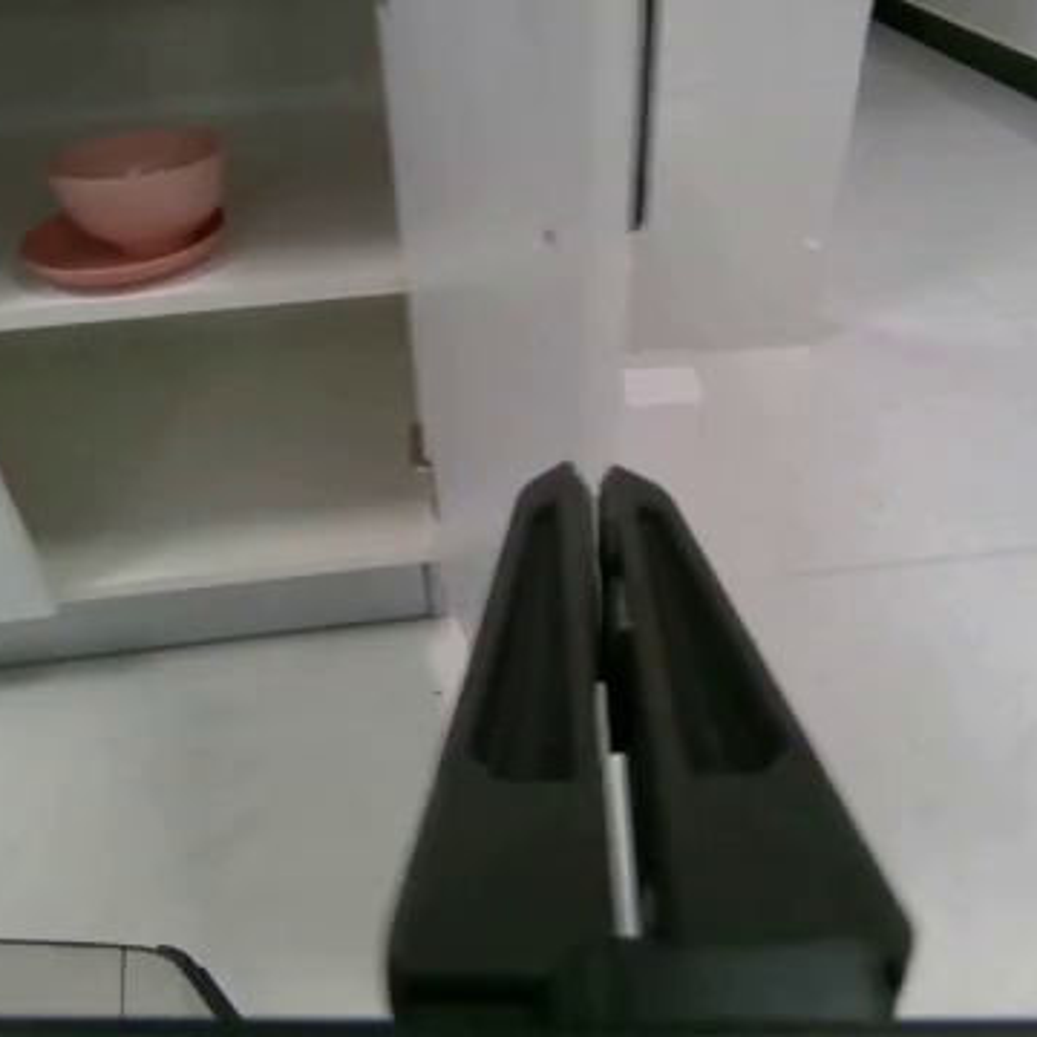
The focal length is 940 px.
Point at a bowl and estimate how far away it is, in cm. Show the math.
Pixel: (139, 182)
Opposite edges: (53, 192), (220, 192)
Size in the image = 220 - 53 = 167 px
Physical size ≈ 12.3 cm
Distance = focal length · physical size / size in the image = 940 · 12.3 / 167 = 69.2 cm
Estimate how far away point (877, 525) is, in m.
1.068
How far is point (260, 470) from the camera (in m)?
0.964
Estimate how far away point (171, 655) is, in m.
0.942
